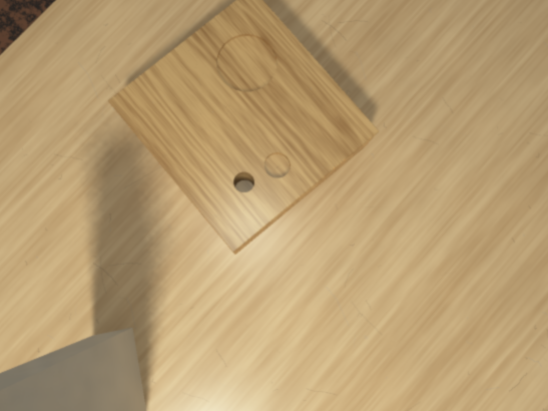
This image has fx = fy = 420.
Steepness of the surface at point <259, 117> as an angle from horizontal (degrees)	0 degrees
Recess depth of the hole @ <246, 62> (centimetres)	0.3 centimeters
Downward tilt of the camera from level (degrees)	81 degrees
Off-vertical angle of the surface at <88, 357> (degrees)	0 degrees
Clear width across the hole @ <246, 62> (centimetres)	4.8 centimeters
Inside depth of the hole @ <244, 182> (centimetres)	3.0 centimeters
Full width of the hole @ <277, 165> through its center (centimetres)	2.0 centimeters
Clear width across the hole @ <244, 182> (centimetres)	1.6 centimeters
